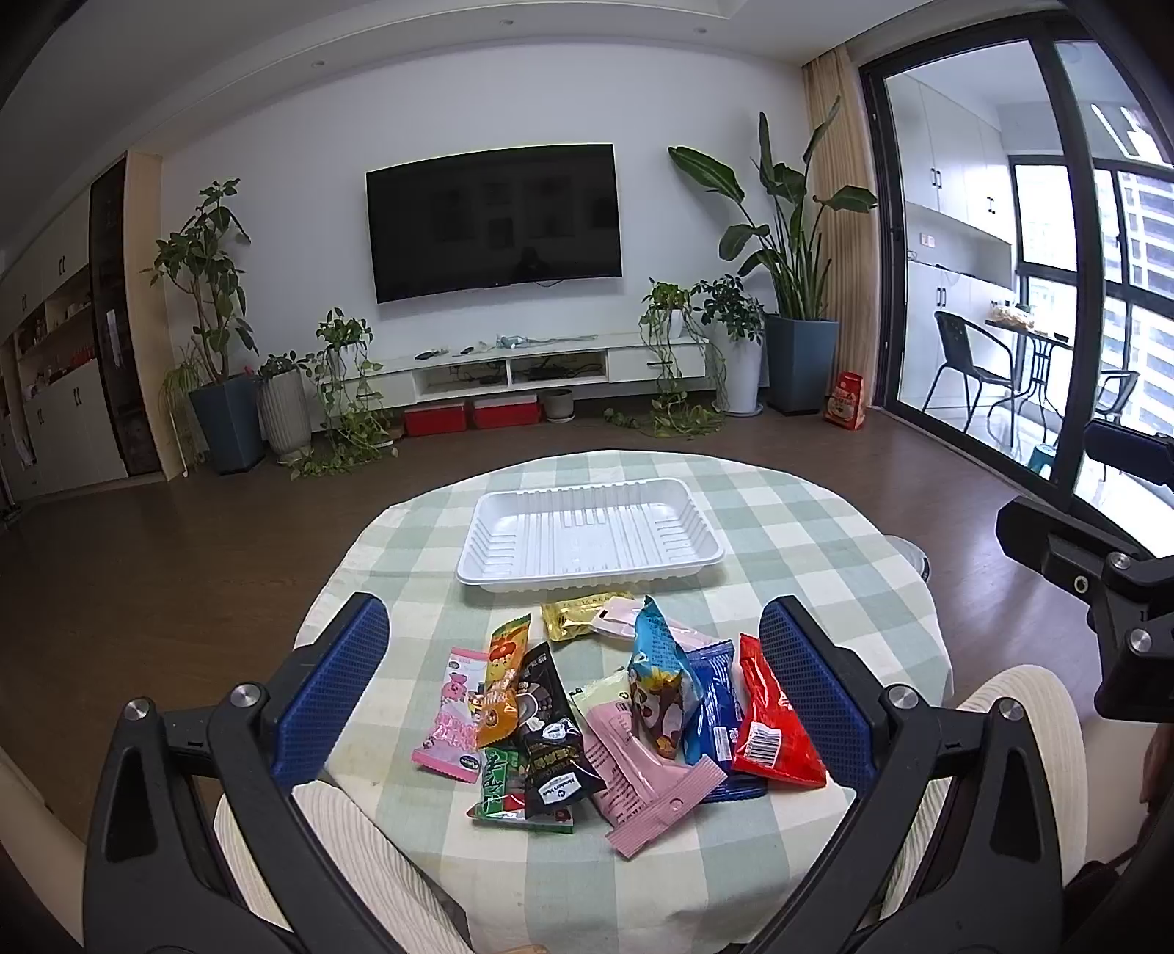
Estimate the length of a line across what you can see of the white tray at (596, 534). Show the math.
True size ≈ 29.6 cm
Opposite edges: (463, 546), (710, 525)
Size in pixels = √((710 - 463)² + (546 - 525)²) = 248 px
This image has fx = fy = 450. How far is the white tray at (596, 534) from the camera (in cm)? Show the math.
Distance from the camera = focal length · true size / size in pixels = 450 · 29.6 / 248 = 53.7 cm
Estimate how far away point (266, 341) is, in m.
2.261
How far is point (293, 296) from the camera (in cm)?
219.1
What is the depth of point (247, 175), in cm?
180.8
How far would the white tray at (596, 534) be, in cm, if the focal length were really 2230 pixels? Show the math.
Distance from the camera = focal length · true size / size in pixels = 2230 · 29.6 / 248 = 266.2 cm
